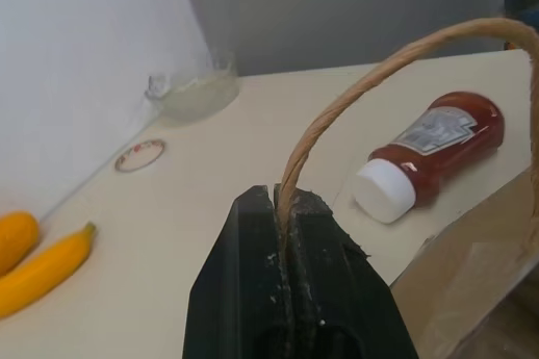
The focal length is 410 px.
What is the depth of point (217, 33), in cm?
83.7
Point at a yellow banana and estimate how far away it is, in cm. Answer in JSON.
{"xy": [14, 291], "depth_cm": 44.1}
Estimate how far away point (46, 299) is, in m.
0.45
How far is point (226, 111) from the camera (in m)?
0.69
